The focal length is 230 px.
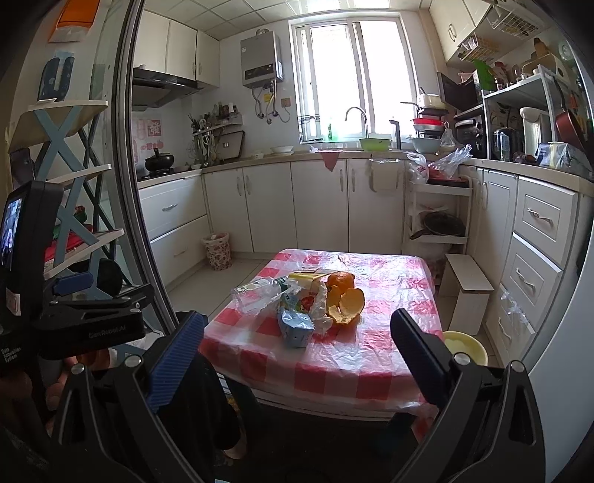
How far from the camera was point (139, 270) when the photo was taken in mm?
605

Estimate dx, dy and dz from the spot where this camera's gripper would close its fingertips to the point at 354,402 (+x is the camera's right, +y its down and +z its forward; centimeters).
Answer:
(9.8, 22.9, 19.1)

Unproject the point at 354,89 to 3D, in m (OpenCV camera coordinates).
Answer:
(0.507, -1.415, 1.622)

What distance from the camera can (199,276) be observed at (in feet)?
5.275

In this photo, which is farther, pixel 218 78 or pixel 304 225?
pixel 218 78

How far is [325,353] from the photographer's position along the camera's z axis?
387mm

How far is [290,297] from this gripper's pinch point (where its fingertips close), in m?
0.363

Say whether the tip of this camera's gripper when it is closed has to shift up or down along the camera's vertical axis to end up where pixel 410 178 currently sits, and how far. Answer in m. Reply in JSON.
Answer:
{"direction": "up", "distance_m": 0.439}

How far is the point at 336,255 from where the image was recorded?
30.55 inches

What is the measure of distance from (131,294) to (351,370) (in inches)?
13.43

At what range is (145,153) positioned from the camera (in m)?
1.559

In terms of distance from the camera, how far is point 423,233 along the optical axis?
3.655 feet

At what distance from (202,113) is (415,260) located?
2.364m

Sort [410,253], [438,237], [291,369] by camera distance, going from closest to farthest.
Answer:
[291,369], [438,237], [410,253]

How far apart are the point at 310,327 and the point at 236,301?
24.2 centimetres

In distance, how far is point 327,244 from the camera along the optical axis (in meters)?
1.577

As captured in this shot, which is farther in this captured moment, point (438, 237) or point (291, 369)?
point (438, 237)

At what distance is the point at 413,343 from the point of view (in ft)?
0.298

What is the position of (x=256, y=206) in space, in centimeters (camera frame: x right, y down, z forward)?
(-29.6, -31.1, 161.7)

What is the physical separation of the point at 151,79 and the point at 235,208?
49.27 inches

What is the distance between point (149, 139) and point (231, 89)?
935 millimetres

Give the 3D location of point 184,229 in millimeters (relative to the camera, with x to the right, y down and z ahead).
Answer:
(-813, -144, 1499)

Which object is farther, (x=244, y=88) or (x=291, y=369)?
(x=244, y=88)

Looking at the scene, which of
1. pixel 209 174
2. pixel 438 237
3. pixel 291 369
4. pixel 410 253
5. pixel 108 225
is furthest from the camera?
pixel 209 174

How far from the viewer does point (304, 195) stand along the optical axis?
4.881 ft

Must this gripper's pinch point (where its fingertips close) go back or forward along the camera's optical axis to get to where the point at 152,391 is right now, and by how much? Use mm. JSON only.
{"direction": "back", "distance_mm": 69}

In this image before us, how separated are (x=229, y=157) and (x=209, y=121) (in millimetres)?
476
